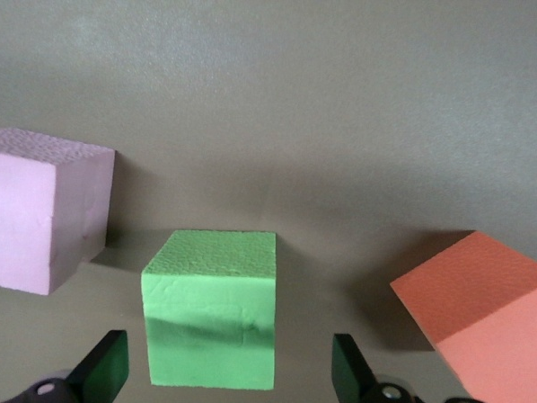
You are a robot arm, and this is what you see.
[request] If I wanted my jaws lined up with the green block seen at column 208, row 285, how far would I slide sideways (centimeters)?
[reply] 0.9cm to the left.
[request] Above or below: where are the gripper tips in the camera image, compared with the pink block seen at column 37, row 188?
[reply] Below.
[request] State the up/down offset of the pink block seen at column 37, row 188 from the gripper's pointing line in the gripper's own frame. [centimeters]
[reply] 7.7cm up.
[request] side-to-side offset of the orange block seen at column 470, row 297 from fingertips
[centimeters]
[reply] 11.8cm to the right.
